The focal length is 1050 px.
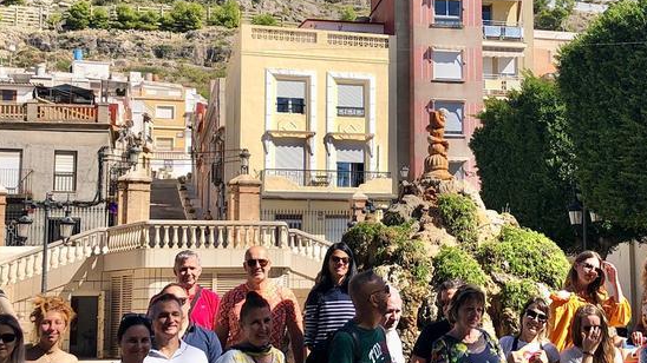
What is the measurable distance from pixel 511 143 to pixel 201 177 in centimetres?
2341

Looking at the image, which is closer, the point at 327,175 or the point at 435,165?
the point at 435,165

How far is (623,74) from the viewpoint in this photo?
2719cm

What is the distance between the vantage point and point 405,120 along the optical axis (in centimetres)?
4496

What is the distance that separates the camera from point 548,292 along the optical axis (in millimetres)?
8210

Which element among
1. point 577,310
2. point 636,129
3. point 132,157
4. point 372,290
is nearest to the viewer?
point 372,290

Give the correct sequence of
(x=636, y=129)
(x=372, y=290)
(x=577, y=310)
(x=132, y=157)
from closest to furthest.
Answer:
(x=372, y=290)
(x=577, y=310)
(x=636, y=129)
(x=132, y=157)

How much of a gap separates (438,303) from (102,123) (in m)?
36.1

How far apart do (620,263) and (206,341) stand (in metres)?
37.8

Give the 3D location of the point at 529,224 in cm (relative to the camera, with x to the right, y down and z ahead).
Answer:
(723, 152, 3640)

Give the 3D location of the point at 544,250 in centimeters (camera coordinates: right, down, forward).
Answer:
(196, 62, 920)

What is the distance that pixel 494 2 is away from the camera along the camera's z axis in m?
48.9

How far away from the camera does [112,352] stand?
29166 millimetres

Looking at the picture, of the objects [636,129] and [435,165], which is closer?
[435,165]

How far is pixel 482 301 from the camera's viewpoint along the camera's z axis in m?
6.05

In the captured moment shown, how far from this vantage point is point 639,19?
27.3 m

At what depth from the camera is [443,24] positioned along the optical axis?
1781 inches

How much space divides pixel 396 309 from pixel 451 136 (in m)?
39.4

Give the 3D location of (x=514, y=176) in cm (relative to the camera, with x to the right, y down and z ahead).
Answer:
(683, -18, 3716)

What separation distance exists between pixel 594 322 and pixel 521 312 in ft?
7.03

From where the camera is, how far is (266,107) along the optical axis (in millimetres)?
43452

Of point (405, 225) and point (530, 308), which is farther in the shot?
point (405, 225)

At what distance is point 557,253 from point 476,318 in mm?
3418
